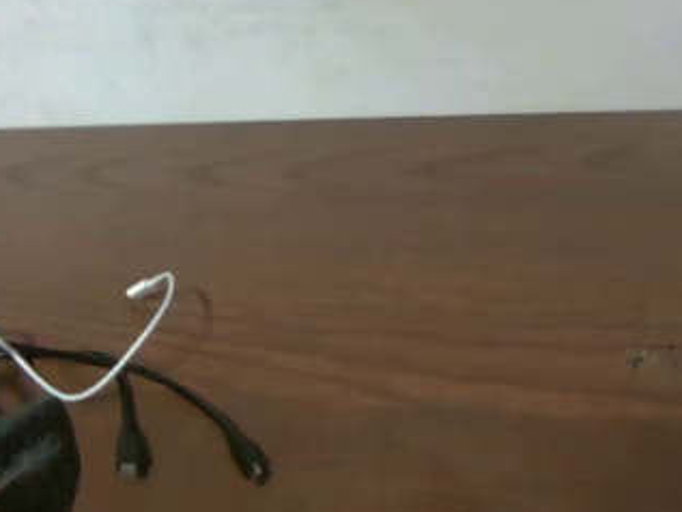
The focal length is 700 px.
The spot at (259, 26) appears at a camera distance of 62 centimetres.
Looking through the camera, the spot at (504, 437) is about 31 centimetres away.
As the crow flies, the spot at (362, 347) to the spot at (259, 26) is 36 centimetres.
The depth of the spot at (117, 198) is 59 centimetres.
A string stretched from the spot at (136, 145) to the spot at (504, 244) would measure 40 centimetres.
